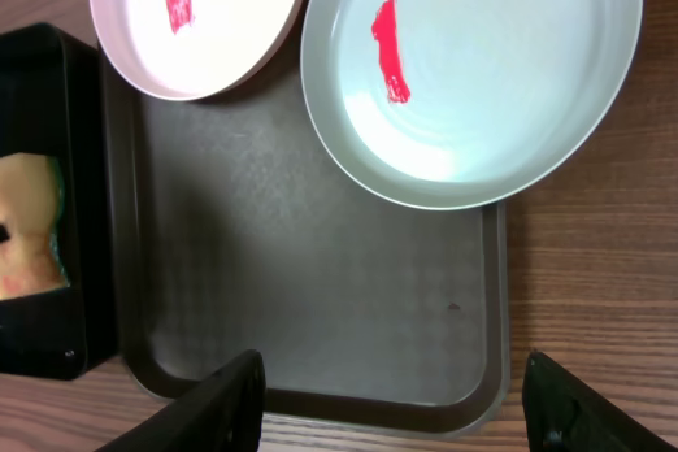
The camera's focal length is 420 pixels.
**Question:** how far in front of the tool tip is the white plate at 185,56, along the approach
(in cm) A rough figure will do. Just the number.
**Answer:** 26

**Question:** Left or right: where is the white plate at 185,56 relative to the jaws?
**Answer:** left

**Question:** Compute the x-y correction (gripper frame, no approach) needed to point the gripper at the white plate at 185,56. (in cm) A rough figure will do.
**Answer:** left by 16, up by 5

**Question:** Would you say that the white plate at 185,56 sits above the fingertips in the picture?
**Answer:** yes

